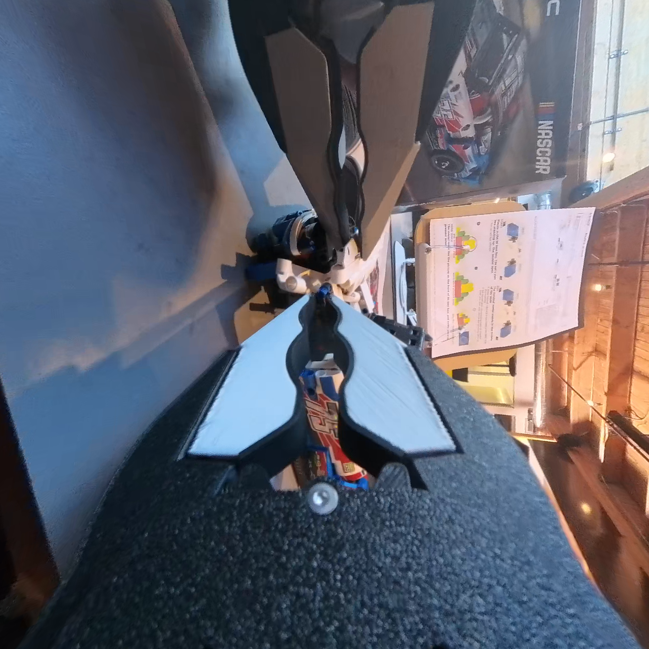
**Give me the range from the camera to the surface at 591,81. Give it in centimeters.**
466.5 centimeters

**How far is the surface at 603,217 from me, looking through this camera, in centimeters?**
458.4 centimeters

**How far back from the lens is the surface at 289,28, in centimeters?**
10.5 centimeters

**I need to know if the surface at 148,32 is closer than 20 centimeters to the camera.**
yes

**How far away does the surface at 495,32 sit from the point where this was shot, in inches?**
15.4 inches

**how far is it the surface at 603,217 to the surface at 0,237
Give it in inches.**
268.4 inches

